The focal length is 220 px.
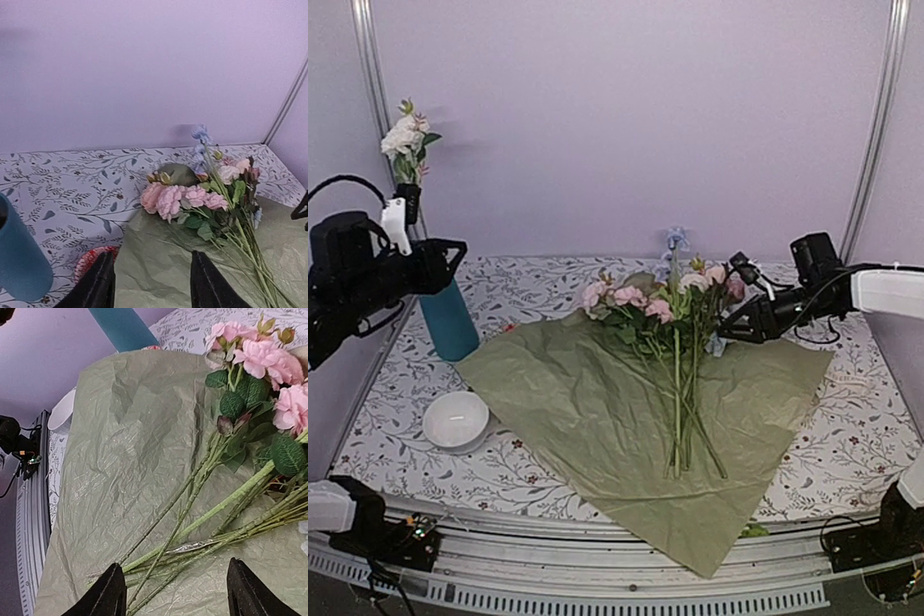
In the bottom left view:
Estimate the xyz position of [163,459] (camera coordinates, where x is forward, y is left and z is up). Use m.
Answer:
(0.304, -0.014, 0.004)

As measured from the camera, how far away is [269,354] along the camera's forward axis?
0.648ft

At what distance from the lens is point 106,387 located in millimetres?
368

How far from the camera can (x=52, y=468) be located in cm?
49.9

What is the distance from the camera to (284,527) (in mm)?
188

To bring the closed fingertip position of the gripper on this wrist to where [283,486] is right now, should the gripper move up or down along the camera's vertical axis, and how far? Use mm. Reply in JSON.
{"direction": "up", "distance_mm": 28}

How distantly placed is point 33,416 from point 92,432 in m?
0.549

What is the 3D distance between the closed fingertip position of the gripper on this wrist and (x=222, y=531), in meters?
0.142

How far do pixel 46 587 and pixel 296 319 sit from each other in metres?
0.697

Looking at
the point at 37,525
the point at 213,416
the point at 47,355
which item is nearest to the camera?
the point at 213,416

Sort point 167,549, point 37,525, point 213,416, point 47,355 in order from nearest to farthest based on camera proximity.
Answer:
point 167,549, point 213,416, point 37,525, point 47,355

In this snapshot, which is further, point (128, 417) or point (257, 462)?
point (128, 417)

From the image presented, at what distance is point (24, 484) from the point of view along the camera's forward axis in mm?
557

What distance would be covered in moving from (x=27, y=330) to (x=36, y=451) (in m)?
0.397

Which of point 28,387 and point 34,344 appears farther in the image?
point 28,387

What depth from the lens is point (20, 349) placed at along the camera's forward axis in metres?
0.578

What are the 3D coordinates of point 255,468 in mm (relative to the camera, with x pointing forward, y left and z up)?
(212, -106, -7)

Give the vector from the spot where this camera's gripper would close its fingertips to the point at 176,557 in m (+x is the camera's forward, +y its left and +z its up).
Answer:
(0.132, -0.013, -0.054)

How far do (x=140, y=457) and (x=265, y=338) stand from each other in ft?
0.809

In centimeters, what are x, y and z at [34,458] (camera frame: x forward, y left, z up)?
(56.3, 34.0, 1.0)

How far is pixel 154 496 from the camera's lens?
28.8 centimetres

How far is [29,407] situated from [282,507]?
856 millimetres

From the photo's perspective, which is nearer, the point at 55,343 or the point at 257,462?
the point at 257,462

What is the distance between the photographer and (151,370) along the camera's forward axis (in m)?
0.358

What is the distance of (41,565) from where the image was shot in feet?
1.195

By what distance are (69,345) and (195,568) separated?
738 mm

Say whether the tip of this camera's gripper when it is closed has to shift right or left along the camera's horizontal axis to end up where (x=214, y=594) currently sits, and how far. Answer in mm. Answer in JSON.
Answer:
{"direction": "right", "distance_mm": 48}
